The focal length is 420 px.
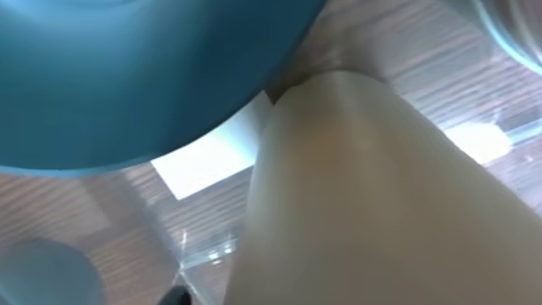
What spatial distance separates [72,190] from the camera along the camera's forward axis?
233mm

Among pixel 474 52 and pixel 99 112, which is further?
pixel 474 52

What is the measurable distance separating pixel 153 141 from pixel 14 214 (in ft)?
0.57

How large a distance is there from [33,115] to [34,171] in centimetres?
2.5

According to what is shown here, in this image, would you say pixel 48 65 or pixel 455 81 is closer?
pixel 48 65

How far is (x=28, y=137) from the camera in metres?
0.13

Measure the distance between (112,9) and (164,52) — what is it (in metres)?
0.03

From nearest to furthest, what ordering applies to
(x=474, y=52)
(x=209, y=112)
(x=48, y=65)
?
(x=209, y=112), (x=48, y=65), (x=474, y=52)

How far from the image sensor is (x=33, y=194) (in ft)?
0.77

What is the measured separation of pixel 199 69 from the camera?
5.31 inches

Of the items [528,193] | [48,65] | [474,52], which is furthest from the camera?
[528,193]

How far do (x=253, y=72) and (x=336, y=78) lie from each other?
74 mm

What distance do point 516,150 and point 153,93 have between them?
17.8 cm

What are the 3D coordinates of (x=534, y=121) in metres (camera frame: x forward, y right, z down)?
(0.211, 0.123, -0.014)

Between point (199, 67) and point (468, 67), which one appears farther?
point (468, 67)

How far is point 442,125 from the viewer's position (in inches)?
8.36

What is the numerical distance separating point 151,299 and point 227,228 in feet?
0.26

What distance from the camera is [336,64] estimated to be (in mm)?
197

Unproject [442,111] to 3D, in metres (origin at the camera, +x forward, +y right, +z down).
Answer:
(0.209, 0.080, -0.019)

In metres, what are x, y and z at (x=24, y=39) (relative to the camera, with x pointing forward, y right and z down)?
(0.148, -0.092, -0.042)

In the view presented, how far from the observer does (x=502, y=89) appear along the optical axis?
0.20 m

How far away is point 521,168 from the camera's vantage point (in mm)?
222

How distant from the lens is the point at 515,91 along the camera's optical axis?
0.671ft
